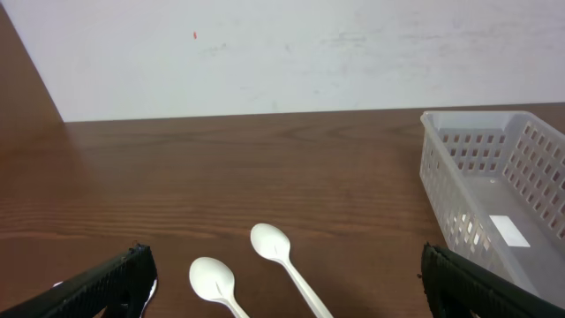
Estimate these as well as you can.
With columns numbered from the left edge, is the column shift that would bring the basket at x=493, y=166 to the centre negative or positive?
negative
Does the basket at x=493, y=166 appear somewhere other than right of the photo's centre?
no
